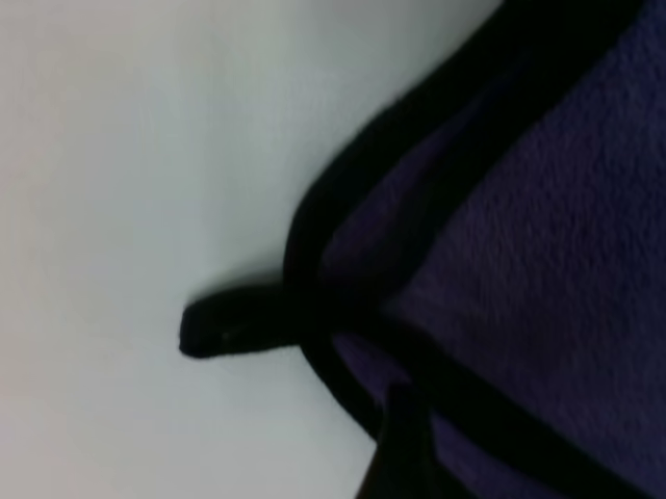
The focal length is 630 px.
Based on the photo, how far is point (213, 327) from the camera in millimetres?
148

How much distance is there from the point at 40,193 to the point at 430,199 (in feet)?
0.288

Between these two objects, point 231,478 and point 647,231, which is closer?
point 647,231

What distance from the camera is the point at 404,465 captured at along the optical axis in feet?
0.305

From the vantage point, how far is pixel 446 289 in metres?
0.143

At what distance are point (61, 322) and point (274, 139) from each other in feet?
0.226

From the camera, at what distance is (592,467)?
0.511ft

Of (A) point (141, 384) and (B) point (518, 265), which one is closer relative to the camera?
(B) point (518, 265)

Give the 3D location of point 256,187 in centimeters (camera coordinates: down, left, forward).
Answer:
(-1.5, 1.6, 14.4)

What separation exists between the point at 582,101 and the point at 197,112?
0.080m

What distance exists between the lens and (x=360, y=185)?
137 mm

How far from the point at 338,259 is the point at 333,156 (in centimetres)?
2.3

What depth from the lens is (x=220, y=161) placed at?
0.142 metres

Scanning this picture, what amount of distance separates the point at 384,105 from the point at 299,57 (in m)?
0.021

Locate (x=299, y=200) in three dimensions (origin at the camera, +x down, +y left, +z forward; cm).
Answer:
(-1.3, 0.6, 14.4)

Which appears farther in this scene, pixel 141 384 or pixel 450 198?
pixel 141 384

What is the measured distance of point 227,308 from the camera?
148mm

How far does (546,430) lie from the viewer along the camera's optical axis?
0.500ft

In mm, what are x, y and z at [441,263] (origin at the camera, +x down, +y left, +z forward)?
(2, -25, 141)

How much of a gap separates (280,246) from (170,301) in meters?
0.031

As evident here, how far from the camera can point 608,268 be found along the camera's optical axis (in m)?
0.140
